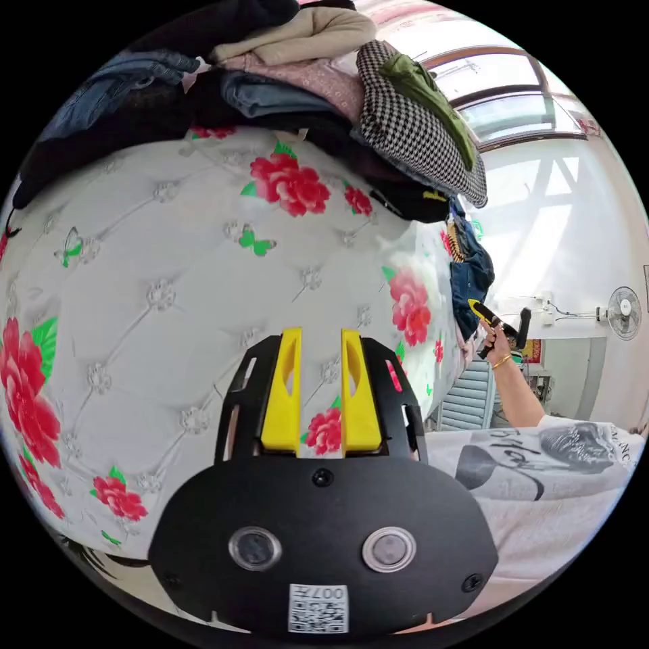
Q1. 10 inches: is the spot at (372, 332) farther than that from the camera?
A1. yes

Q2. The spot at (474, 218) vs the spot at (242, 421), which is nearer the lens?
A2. the spot at (242, 421)

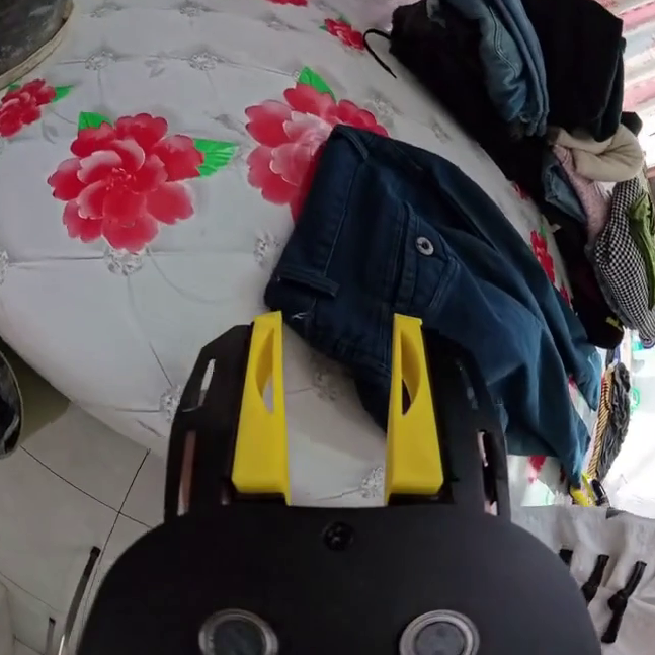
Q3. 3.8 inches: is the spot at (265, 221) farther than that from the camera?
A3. yes

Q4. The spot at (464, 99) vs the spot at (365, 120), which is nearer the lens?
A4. the spot at (365, 120)

